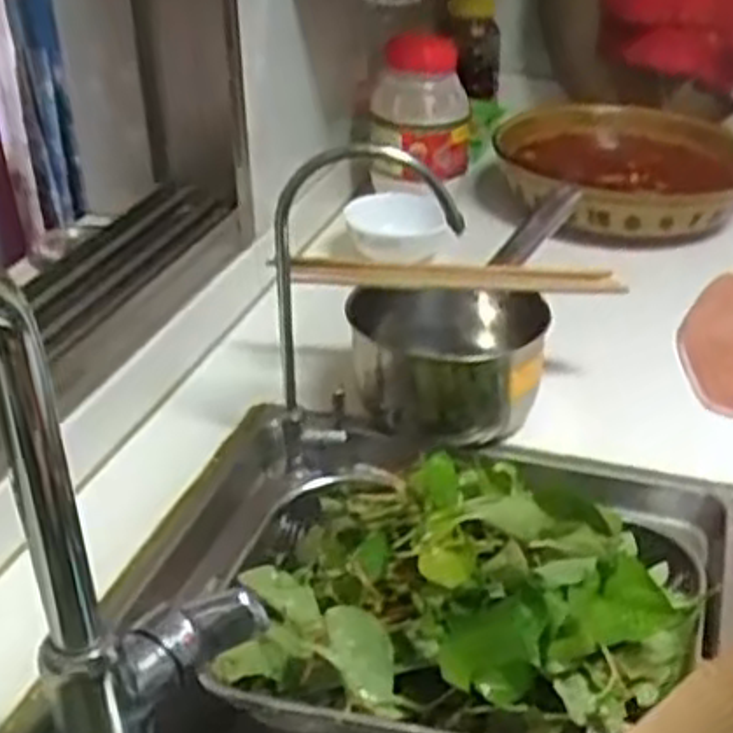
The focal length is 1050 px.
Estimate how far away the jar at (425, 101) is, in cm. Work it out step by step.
Edges: (406, 32), (413, 188)
True size ≈ 17.4 cm
Apparent size = √((413 - 406)² + (188 - 32)²) = 156 px
Depth = focal length × true size / apparent size = 1050 × 17.4 / 156 = 117.1 cm
